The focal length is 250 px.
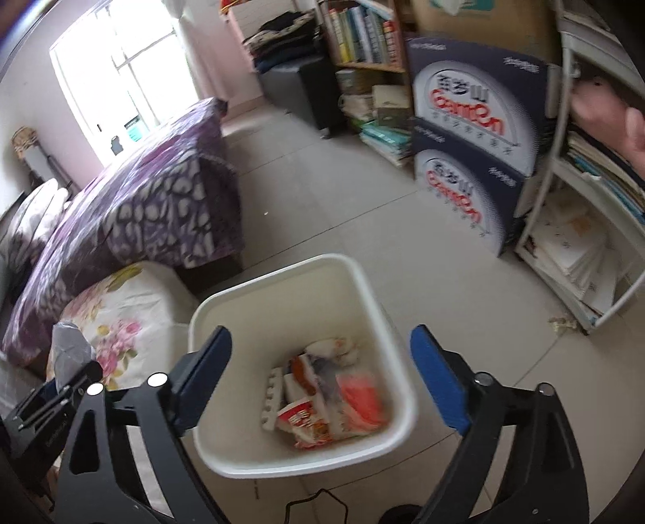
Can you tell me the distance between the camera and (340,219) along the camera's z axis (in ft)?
2.376

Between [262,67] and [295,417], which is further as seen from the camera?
[262,67]

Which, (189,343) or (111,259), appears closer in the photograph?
(189,343)

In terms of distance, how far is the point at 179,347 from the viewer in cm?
28.5

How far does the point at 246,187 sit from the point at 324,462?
1.026 m

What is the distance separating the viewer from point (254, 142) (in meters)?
1.341

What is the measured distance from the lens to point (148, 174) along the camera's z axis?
47.5 centimetres

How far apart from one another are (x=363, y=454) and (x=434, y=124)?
0.668m

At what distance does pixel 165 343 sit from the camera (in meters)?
0.280

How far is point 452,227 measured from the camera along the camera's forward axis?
0.608m

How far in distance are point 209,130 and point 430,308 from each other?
0.823 m

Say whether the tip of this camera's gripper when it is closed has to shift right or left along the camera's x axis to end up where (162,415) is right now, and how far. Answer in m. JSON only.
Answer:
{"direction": "left", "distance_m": 0.046}

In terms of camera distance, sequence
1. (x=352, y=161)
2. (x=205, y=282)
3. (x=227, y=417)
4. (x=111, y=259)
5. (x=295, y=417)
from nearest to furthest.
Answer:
(x=227, y=417) < (x=295, y=417) < (x=111, y=259) < (x=205, y=282) < (x=352, y=161)

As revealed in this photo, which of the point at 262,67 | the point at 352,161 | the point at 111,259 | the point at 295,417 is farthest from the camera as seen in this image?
the point at 262,67

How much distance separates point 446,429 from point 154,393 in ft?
1.561

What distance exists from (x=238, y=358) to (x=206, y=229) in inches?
11.19

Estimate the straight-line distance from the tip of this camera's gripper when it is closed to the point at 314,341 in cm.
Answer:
32.1

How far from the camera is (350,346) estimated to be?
439 mm

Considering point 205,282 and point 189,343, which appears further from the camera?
point 205,282

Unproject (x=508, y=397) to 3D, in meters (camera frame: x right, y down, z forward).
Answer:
(0.062, 0.045, 0.057)

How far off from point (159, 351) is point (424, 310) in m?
0.496

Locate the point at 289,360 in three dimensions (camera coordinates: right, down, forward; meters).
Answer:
(-0.063, 0.183, 0.444)

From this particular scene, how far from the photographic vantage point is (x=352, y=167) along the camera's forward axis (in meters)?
0.882

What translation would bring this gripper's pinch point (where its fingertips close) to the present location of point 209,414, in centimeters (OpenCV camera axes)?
(-13.0, 13.5, 9.5)

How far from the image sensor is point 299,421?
319mm

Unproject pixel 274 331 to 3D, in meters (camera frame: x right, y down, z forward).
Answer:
(-0.075, 0.105, 0.372)

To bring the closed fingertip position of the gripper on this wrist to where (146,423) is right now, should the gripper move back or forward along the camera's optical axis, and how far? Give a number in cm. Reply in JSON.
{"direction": "back", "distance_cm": 8.5}
